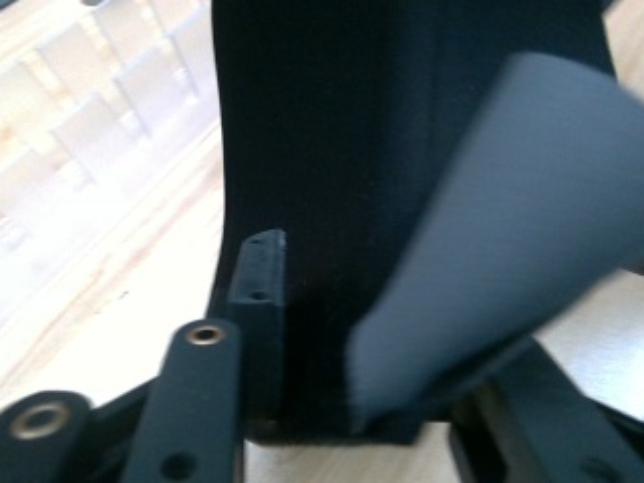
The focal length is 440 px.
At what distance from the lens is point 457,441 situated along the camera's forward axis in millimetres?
82

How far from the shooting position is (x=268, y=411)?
8.7cm

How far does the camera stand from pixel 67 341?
0.679 ft

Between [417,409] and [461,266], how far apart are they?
0.092 ft

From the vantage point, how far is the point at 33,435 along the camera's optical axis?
0.058 m

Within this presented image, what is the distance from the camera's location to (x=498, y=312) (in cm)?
6.5

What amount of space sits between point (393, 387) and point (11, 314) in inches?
8.43

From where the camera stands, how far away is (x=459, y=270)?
6.5cm

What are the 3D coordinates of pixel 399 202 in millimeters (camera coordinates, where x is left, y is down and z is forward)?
(-16, -8, 93)

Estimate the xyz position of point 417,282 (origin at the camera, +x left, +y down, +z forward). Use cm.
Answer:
(-1.5, 0.6, 6.9)

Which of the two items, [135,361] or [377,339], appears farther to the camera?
[135,361]

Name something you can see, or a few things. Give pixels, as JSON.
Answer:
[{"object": "black fabric", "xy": [333, 151]}]

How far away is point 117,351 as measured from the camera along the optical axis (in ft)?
0.700

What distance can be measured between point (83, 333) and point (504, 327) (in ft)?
0.700

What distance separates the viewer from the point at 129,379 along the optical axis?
20.3cm

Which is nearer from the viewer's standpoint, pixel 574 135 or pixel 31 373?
pixel 574 135
